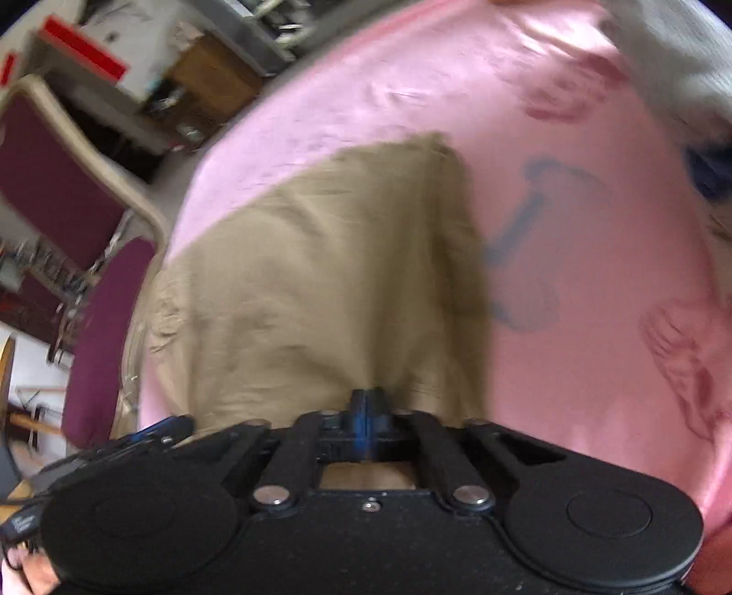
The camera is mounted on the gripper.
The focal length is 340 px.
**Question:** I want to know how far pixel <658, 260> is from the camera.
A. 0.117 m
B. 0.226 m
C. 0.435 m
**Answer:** A. 0.117 m

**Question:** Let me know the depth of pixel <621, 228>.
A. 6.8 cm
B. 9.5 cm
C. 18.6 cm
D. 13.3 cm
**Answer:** D. 13.3 cm

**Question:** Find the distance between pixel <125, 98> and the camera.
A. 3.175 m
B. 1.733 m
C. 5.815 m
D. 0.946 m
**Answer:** B. 1.733 m

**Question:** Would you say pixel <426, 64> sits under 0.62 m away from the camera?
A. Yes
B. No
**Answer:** A. Yes

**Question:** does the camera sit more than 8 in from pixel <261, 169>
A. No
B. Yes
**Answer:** B. Yes

